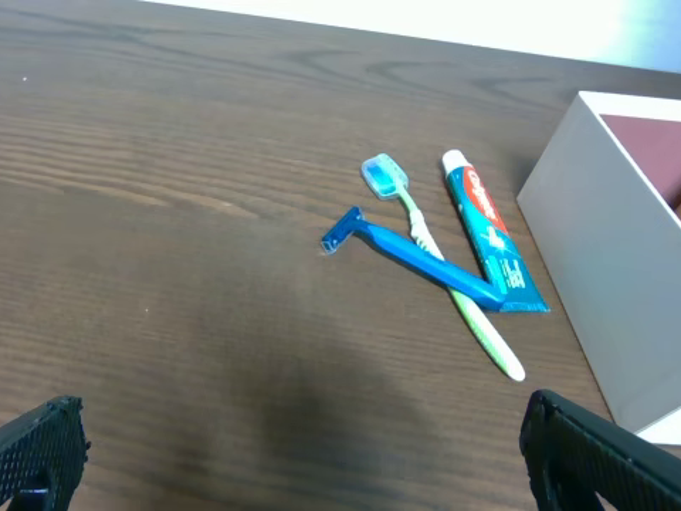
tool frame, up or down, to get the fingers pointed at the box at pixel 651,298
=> down
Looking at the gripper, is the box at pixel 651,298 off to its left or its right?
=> right
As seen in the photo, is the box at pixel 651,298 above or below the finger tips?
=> above
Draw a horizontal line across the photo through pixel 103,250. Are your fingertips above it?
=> no
